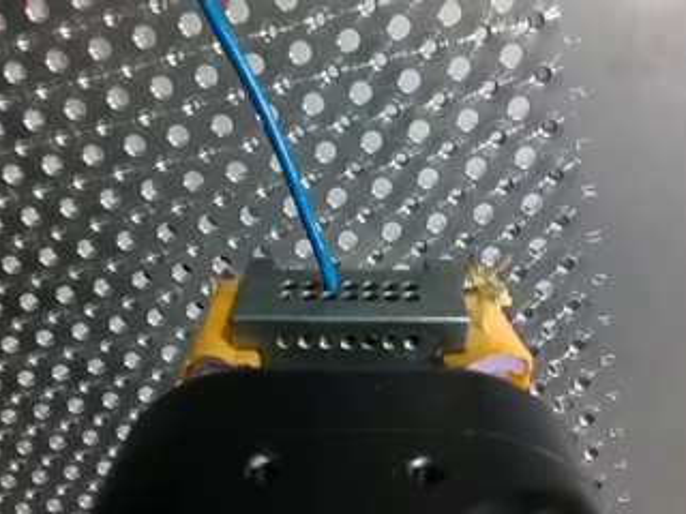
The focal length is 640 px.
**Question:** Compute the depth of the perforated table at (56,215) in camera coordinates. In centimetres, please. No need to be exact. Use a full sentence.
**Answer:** The perforated table at (56,215) sits 30 centimetres from the camera.

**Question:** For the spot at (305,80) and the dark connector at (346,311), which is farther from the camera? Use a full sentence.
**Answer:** In this photo, of the spot at (305,80) and the dark connector at (346,311), the more distant one is the spot at (305,80).

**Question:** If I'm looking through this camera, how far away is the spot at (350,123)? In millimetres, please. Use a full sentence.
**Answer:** From the viewpoint of this photo, the spot at (350,123) is 275 millimetres away.

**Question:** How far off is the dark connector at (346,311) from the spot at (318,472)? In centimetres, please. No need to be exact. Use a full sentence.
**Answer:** The distance of the spot at (318,472) from the dark connector at (346,311) is about 5 centimetres.

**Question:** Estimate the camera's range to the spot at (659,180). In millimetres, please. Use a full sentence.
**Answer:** Looking through the camera, the spot at (659,180) is about 286 millimetres away.

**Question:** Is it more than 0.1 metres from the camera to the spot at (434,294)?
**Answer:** Yes

